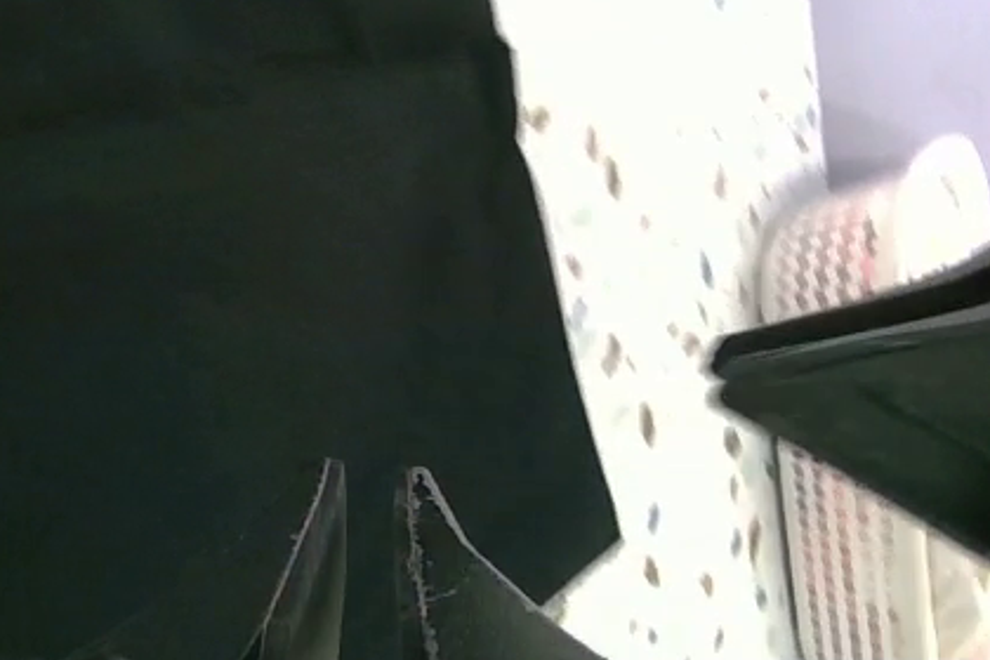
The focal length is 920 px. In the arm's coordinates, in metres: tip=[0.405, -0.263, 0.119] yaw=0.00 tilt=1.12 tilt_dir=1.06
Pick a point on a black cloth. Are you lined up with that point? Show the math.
Black cloth: pixel (154, 215)
Going straight down, the gripper lands at: (69, 449)
Error right in the picture ≈ 0.020 m
Error up in the picture ≈ 0.059 m
Picture right, in the arm's axes = (cos(yaw), sin(yaw)) = (cos(0.00), sin(0.00)) = (1.000, 0.000)
Picture up, in the arm's axes = (-sin(yaw), cos(yaw)) = (0.000, 1.000)
Move = error right × picture right + error up × picture up = 0.020 × (1.000, 0.000) + 0.059 × (0.000, 1.000) = (0.020, 0.059) m
Goal = tip + move = (0.405, -0.263) + (0.020, 0.059) = (0.425, -0.204) m
Distance to move = √(0.020² + 0.059²) = 0.062 m
Lined up (within 0.02 m)? 0.062 ≥ 0.02, so no
